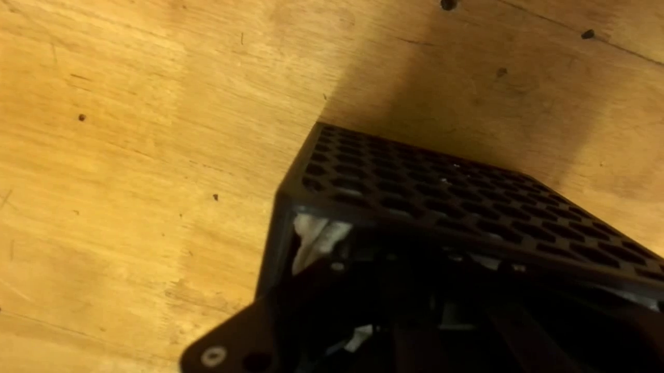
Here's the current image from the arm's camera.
The z-distance from the camera to point x=481, y=96 is 22.0 centimetres.
The vector from point x=566, y=254 to point x=638, y=318 has a length of 2.8 centimetres.
The estimated depth of point x=638, y=318 from the camera is 9.6 centimetres.
The range from the camera to point x=521, y=167 is 23.3 centimetres.
Measured in 3D, the distance from point x=605, y=96 to point x=481, y=96 is 6.9 centimetres.
Looking through the camera, point x=17, y=151 is about 24.3 centimetres away.
Straight-line distance, point x=521, y=167 to point x=17, y=151: 31.7 centimetres.
